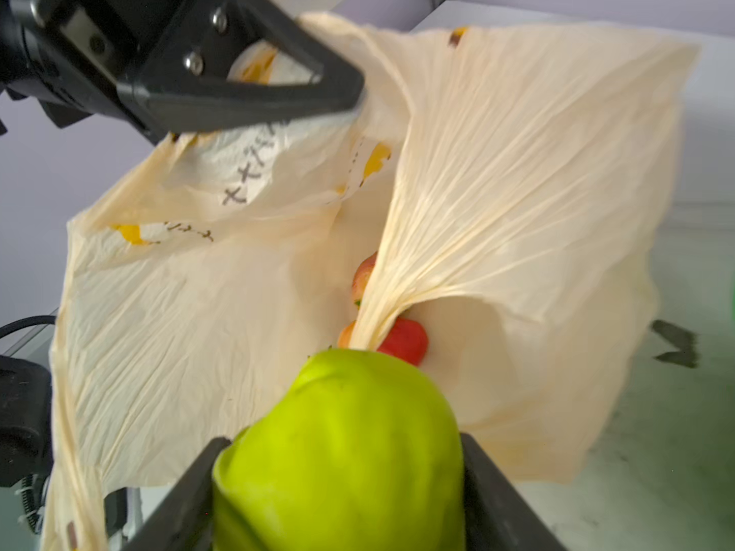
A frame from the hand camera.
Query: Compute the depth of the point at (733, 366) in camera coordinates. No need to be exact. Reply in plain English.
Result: Close to 9in.
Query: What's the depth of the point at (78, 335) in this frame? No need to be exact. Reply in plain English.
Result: Somewhere near 6in.
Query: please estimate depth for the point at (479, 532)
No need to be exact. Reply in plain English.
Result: The point at (479, 532) sits about 3in away.
